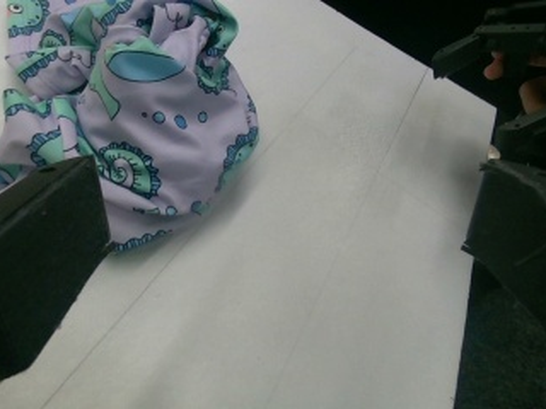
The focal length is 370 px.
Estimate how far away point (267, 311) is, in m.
0.231
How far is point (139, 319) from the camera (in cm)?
20.3
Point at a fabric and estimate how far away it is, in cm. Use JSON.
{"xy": [135, 99], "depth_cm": 18.6}
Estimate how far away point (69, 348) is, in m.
0.184
